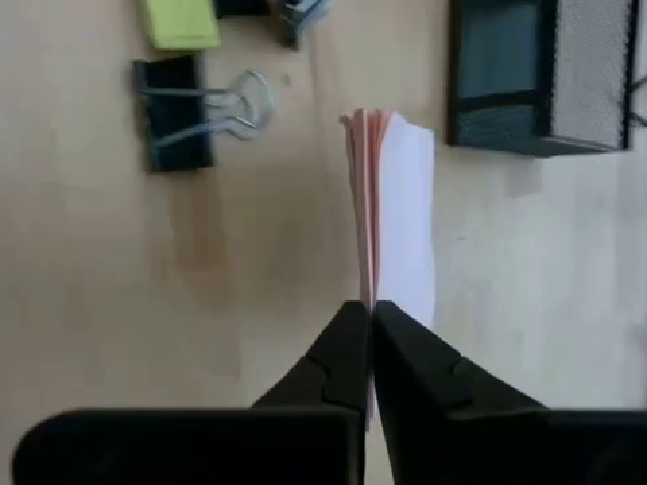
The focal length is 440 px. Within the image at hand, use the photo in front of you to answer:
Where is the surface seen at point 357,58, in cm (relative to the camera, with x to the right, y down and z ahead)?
(1.6, -8.3, 19.6)

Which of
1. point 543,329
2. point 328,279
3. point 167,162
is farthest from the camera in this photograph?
point 543,329

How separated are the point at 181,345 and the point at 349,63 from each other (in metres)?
0.138

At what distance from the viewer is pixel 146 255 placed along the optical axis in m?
0.144

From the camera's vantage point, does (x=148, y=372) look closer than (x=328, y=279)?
Yes

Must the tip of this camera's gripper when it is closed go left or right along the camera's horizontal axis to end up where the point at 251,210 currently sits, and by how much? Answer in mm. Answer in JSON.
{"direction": "left", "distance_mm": 38}

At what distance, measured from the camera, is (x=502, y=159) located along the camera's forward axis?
28.9 cm

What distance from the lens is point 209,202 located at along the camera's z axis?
15.7 centimetres

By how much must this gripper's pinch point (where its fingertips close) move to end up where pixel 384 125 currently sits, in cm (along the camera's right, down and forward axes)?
(0.5, -4.8, 0.1)

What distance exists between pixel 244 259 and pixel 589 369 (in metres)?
0.381

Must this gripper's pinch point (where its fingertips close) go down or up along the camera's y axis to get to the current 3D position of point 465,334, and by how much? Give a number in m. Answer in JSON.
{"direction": "down", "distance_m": 0.041}

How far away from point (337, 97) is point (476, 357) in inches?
7.83

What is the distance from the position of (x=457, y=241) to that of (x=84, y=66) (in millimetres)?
212

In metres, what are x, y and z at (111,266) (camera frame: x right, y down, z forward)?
(-0.067, 0.008, 0.137)

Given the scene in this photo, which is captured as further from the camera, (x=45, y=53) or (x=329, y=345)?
(x=45, y=53)

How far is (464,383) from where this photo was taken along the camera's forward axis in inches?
2.49

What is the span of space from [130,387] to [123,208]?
0.060m

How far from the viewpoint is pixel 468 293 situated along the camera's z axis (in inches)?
10.90

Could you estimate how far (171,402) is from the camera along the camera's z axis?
15.5 centimetres

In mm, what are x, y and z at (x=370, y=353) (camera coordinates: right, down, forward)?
(9, 22, 85)

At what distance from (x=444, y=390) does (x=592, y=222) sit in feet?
1.260

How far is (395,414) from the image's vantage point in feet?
0.253

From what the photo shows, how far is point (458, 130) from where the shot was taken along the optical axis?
0.793 ft

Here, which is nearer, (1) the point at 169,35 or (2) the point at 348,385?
(2) the point at 348,385

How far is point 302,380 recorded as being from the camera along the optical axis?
65 millimetres

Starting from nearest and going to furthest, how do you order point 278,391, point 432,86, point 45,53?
1. point 278,391
2. point 45,53
3. point 432,86

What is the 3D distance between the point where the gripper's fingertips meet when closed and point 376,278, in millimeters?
10
